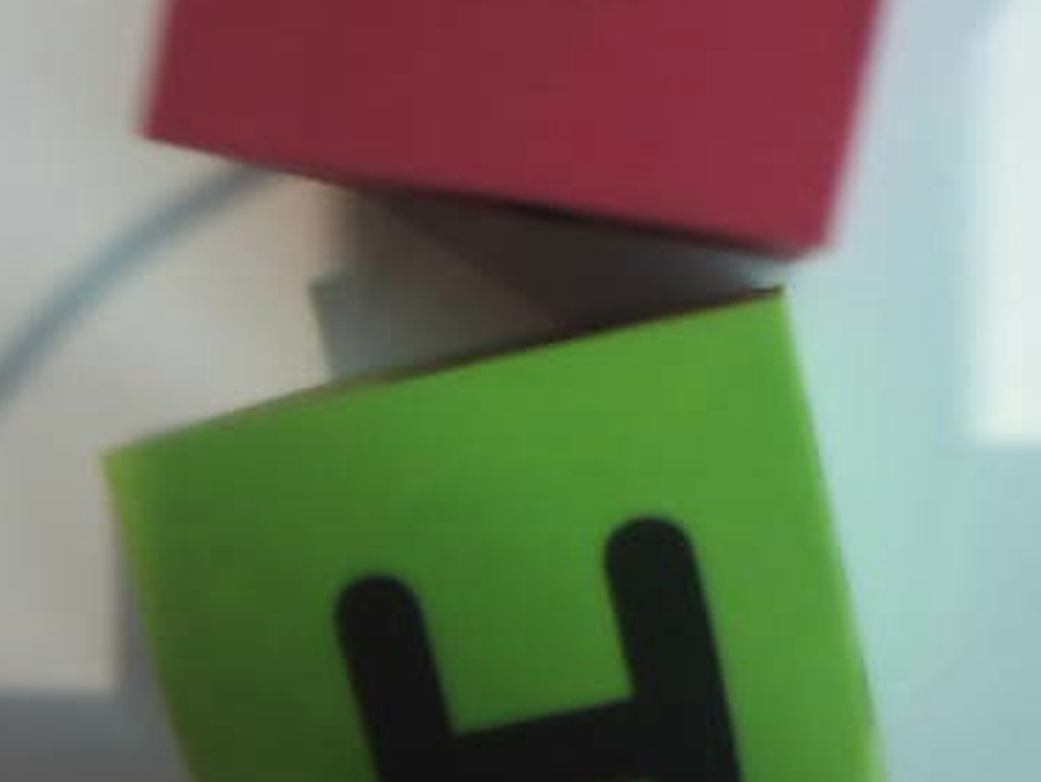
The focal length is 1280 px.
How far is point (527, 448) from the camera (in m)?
0.092
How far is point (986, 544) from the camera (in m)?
0.140
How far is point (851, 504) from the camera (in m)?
0.140
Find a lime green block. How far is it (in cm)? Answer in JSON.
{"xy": [502, 631], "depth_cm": 9.2}
